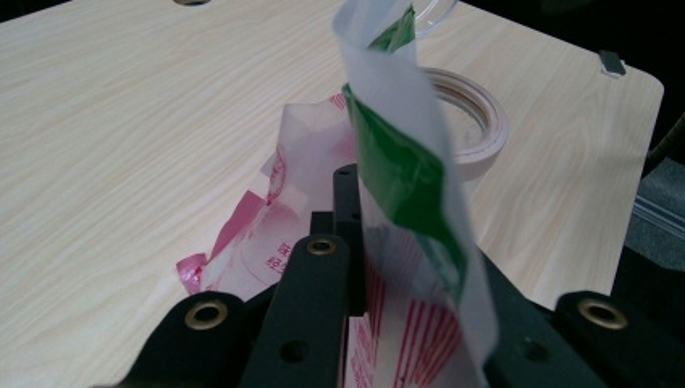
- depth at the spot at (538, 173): 11.7 inches
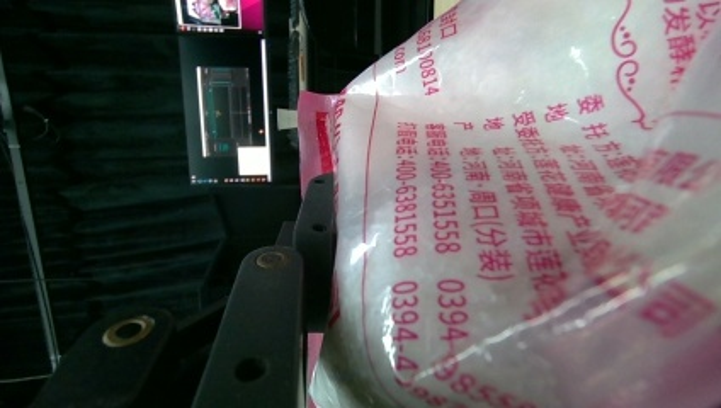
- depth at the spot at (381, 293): 3.0 inches
